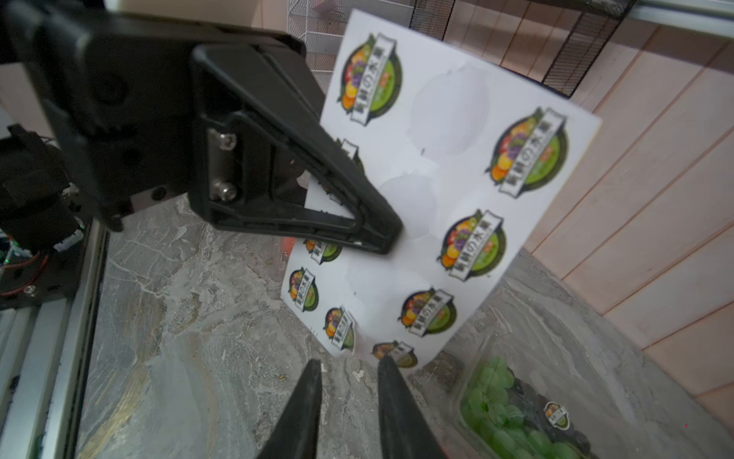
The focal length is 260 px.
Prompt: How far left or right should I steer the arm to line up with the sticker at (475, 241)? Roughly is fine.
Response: 4 centimeters right, more or less.

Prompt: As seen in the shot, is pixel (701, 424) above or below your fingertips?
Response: In the shot, pixel (701, 424) is below the fingertips.

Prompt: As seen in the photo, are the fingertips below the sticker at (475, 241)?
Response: Yes.

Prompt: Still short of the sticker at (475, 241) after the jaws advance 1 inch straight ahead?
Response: No.

